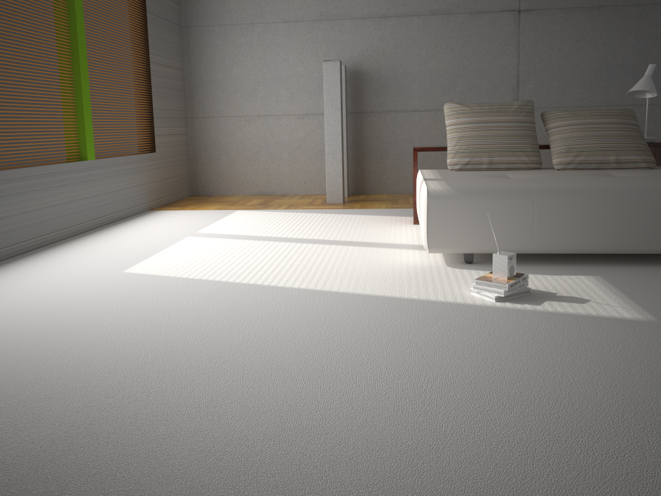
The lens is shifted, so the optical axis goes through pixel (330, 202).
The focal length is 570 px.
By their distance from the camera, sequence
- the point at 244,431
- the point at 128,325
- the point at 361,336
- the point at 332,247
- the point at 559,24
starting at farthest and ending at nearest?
the point at 559,24
the point at 332,247
the point at 128,325
the point at 361,336
the point at 244,431

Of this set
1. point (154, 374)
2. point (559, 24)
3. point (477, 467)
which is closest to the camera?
point (477, 467)

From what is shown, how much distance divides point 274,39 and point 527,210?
5.00 meters

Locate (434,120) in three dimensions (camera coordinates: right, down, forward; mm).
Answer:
(1372, -1077, 7511)

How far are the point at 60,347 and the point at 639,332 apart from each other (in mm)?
2551

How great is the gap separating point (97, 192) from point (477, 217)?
147 inches

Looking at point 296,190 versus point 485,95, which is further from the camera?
point 296,190

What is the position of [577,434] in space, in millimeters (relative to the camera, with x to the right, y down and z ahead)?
(741, 696, 1712)

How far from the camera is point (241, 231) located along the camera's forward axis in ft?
17.0

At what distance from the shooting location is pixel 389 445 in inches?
66.1

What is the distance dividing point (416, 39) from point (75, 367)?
619 cm

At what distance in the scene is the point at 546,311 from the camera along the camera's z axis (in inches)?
111

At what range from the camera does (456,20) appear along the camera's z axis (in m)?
7.31

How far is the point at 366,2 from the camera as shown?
7.41 meters

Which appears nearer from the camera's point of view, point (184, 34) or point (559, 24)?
point (559, 24)

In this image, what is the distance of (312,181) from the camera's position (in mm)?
7819

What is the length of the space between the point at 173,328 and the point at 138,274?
3.83 feet

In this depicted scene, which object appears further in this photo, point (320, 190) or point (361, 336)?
point (320, 190)

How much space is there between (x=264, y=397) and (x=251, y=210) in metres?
4.60

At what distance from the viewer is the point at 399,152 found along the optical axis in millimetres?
7622

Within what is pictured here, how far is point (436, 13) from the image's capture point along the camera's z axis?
24.0 feet

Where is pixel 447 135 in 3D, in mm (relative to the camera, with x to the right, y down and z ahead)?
(1042, -596, 5075)

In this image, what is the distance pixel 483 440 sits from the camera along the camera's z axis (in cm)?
169
